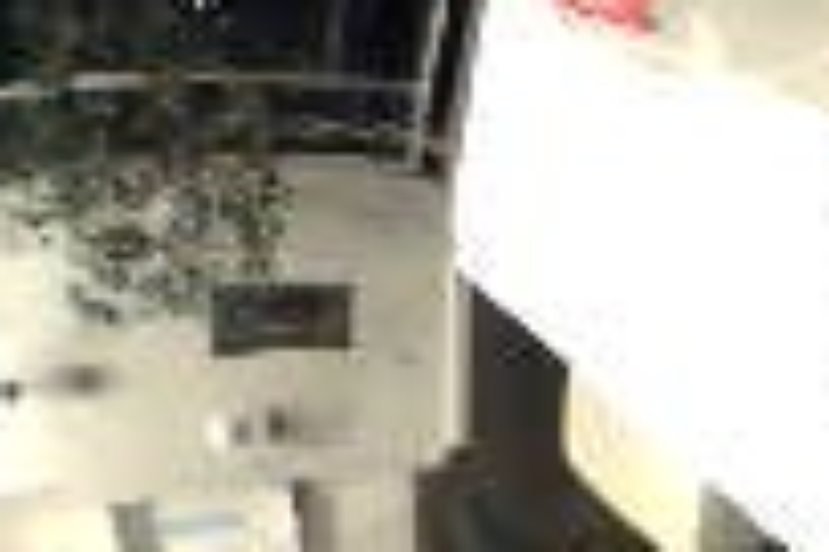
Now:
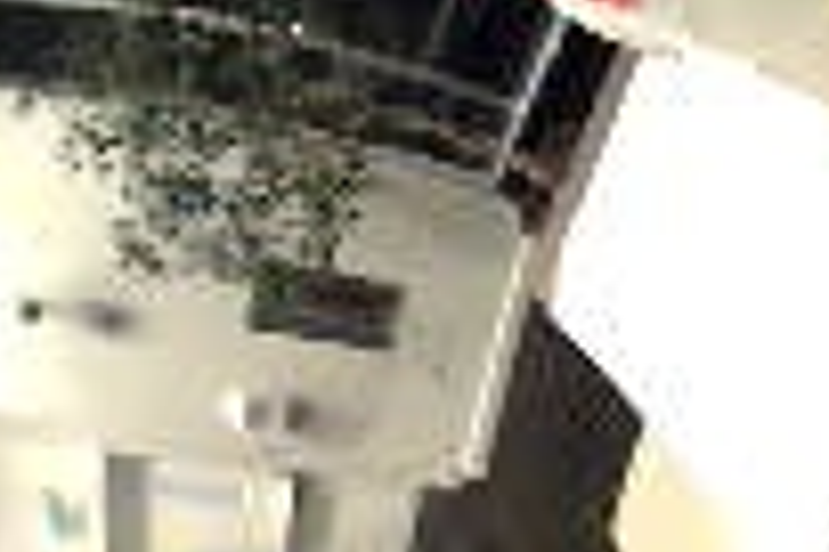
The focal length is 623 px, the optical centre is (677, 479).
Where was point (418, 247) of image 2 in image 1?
[354, 242]
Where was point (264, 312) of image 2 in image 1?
[224, 337]
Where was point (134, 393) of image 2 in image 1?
[122, 444]
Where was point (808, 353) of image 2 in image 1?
[613, 231]
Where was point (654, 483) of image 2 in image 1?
[587, 398]
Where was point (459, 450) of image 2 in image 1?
[440, 425]
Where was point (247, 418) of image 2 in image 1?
[233, 440]
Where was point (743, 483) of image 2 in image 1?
[592, 354]
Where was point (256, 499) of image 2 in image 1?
[259, 514]
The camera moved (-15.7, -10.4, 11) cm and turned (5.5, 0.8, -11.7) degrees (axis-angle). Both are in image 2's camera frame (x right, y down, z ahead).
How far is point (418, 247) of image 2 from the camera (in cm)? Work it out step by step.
Match in image 1: (354, 242)
Lens distortion: too large to triangulate
Depth by eye: about 285.4 cm
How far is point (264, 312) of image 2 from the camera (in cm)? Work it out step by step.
Match in image 1: (224, 337)
Lens distortion: too large to triangulate
Depth by eye: about 259.5 cm
